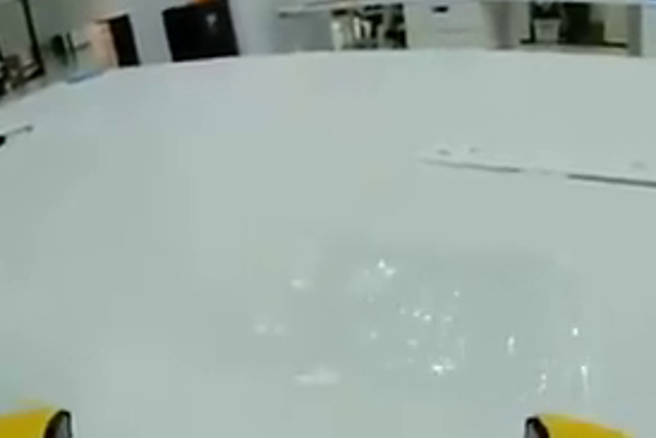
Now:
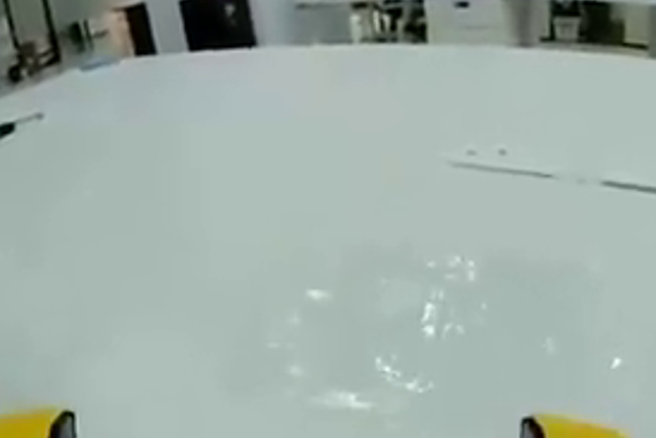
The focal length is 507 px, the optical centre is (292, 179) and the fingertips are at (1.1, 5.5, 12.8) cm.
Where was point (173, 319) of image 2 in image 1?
[166, 318]
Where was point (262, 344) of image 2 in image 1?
[249, 342]
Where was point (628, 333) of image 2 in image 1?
[604, 324]
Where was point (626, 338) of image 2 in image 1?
[602, 329]
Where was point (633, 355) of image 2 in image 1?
[609, 345]
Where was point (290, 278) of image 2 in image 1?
[275, 279]
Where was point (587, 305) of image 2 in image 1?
[562, 297]
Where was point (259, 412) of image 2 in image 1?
[253, 405]
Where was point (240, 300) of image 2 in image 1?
[230, 300]
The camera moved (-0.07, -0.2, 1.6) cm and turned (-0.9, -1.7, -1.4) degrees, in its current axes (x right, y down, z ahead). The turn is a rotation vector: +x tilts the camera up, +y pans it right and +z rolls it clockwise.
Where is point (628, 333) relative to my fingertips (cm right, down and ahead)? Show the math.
In image 1: (604, 324)
Lens distortion: too large to triangulate
Depth by eye ≈ 26.1 cm
Right of the camera ≈ 21.5 cm
Down from the camera ≈ 9.9 cm
From the fingertips = (right, down, depth) - fingertips = (21.5, 9.9, 26.1) - (1.1, 5.5, 12.8) = (20.4, 4.4, 13.3) cm
Between the fingers? no
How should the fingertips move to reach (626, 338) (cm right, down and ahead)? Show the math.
In image 1: (602, 329)
Lens distortion: too large to triangulate
Depth by eye ≈ 25.9 cm
Right of the camera ≈ 21.1 cm
Down from the camera ≈ 10.1 cm
From the fingertips = (right, down, depth) - fingertips = (21.1, 10.1, 25.9) - (1.1, 5.5, 12.8) = (20.0, 4.6, 13.1) cm
Between the fingers? no
